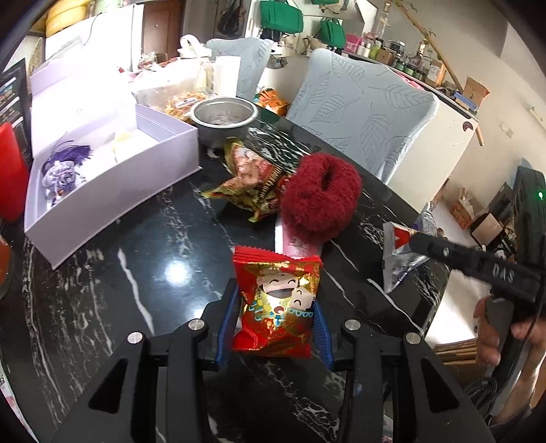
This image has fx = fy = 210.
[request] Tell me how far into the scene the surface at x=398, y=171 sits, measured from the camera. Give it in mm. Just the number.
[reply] 1331
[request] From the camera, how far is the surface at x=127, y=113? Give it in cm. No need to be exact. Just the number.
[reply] 27
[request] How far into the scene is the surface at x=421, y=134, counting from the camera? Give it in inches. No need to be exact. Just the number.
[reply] 41
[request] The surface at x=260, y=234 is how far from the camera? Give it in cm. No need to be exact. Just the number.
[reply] 20
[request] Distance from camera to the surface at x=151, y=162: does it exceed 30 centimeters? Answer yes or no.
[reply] No
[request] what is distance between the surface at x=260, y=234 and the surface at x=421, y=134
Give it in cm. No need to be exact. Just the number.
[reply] 149
